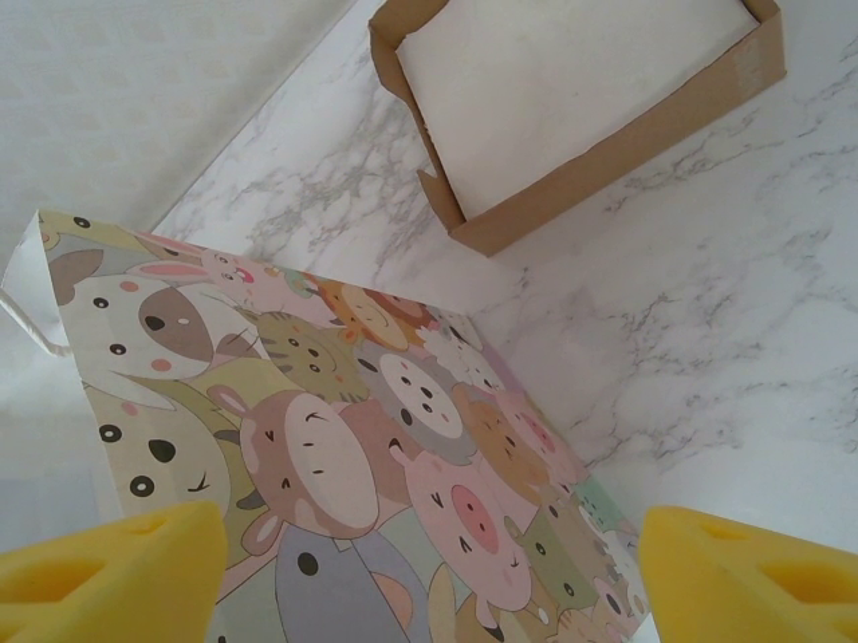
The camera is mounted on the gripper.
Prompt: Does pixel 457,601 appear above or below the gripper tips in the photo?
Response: Below.

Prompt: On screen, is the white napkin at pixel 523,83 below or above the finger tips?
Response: Above.

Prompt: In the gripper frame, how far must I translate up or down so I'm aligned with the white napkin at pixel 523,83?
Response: Up by 7.3 cm.

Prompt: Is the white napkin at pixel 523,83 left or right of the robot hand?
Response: Right.

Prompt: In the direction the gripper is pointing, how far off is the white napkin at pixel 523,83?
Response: 33.4 cm.

